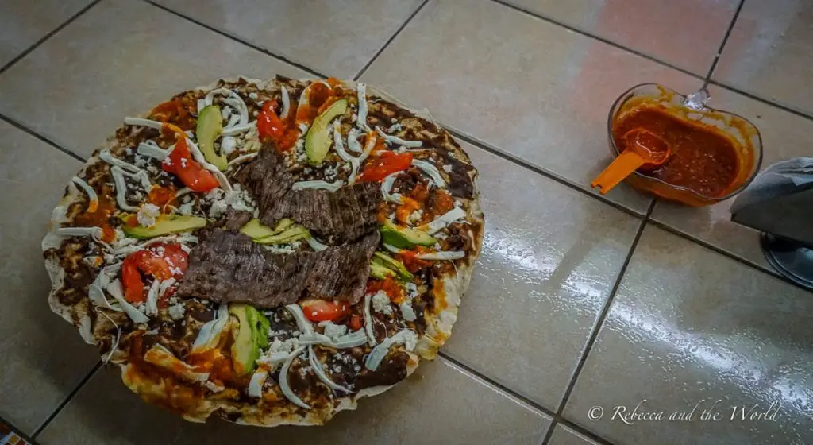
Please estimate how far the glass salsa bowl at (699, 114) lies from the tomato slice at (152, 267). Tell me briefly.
About 53.1 cm apart.
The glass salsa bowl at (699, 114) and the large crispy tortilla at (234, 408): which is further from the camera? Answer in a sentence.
The glass salsa bowl sits farther back.
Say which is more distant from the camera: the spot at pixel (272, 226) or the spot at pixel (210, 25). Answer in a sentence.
The spot at pixel (210, 25) is further.
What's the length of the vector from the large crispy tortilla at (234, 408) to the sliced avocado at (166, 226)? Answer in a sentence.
It's about 15.9 cm.
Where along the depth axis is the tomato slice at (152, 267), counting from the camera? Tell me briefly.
72.4 cm or so.
